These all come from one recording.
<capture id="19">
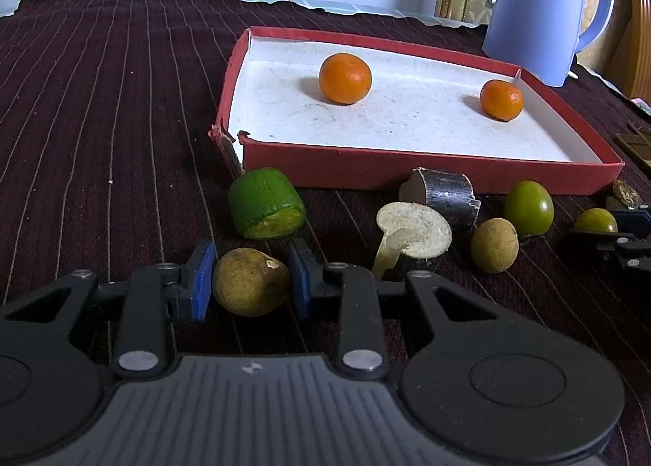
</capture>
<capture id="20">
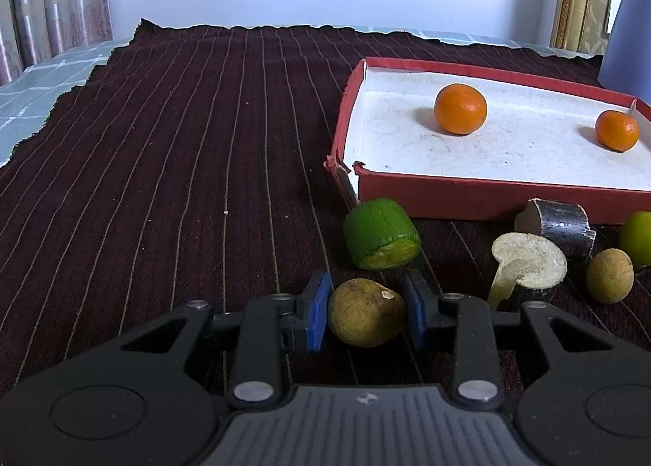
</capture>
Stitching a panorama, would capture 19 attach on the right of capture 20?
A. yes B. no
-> A
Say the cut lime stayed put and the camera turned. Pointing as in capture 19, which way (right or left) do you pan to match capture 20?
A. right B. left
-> B
